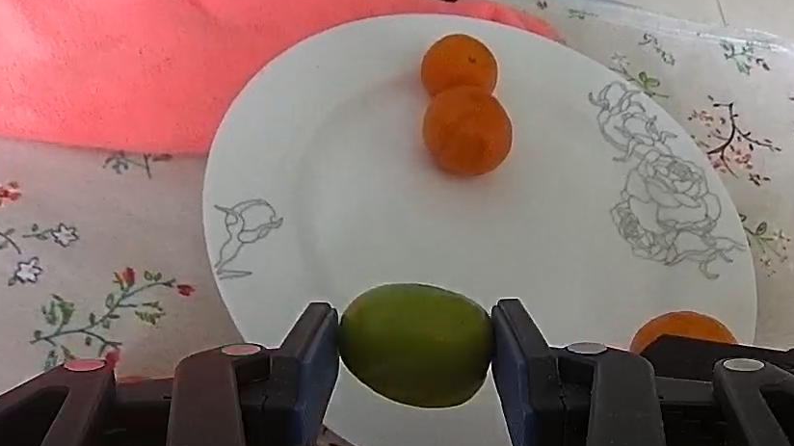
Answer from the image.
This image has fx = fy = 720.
Would `dist(the green fruit seen at 416,343) < dist(the orange seen at 464,120)` evaluate to true, with dist measured from the camera? Answer: yes
Ignoring the half of the frame that the part of the pink cloth seen at 90,34 is in, which half remains to look at, left or right? Answer: right
If the camera panned left, would the pink cloth seen at 90,34's distance from the centre of the view grow? Answer: no
